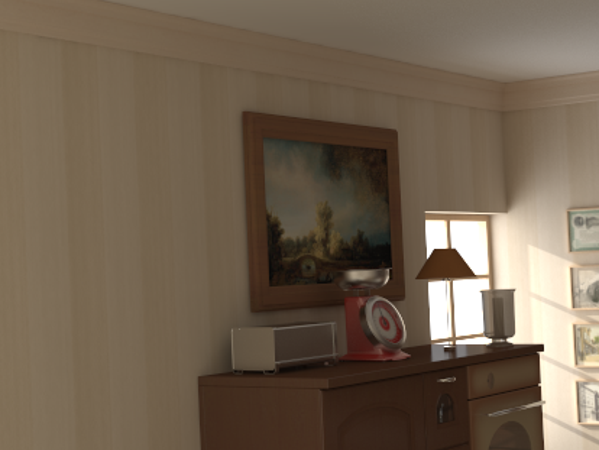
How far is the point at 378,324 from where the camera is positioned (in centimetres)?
445

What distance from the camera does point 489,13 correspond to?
430cm

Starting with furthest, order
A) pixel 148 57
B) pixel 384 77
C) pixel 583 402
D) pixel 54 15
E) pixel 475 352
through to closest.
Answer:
pixel 583 402 > pixel 384 77 > pixel 475 352 > pixel 148 57 > pixel 54 15

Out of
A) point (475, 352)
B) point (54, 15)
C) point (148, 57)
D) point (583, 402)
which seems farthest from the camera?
point (583, 402)

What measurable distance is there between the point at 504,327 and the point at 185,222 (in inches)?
58.7

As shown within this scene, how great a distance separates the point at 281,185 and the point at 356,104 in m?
0.64

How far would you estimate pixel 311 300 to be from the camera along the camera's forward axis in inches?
181

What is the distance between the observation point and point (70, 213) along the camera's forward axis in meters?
3.70

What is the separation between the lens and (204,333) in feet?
13.7

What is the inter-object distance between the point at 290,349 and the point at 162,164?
0.72 m

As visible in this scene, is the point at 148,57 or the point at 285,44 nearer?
the point at 148,57

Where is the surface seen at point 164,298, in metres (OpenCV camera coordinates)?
(-0.42, 0.23, 4.01)

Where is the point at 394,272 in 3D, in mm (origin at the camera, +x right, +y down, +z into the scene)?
(373, 189, 5088)

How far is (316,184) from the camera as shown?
15.4 feet

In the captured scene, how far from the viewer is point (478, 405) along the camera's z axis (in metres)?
4.63

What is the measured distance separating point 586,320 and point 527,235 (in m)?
0.48

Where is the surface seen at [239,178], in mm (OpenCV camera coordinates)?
(-205, -157, 4359)

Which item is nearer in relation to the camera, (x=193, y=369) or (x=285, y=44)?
(x=193, y=369)

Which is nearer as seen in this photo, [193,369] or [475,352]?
[193,369]

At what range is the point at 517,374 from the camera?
16.1 feet

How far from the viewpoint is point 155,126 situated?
4025 millimetres

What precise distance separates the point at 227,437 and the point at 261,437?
0.43 ft

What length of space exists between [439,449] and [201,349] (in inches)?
35.6
